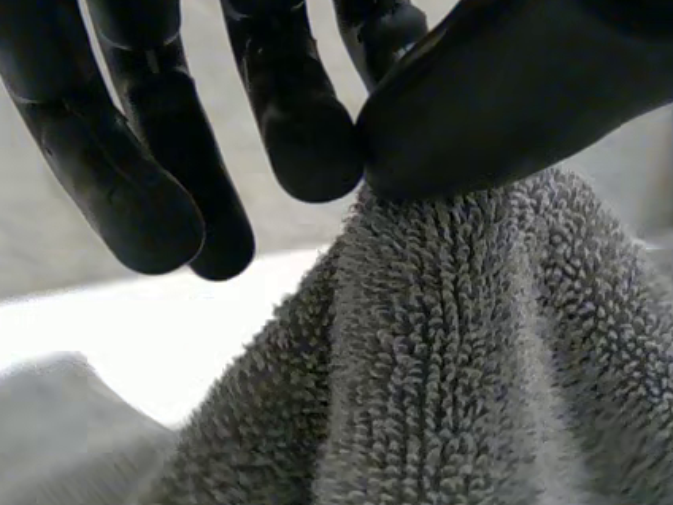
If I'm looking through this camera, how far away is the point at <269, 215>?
I'd estimate 0.762 meters.

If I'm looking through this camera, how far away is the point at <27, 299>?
I'd estimate 0.626 meters.

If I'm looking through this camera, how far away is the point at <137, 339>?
I'd estimate 0.517 meters.

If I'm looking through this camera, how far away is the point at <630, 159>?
I'd estimate 1.113 meters.

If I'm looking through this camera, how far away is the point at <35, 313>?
I'd estimate 0.584 meters.

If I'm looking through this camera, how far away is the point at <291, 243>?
I'd estimate 0.785 meters.

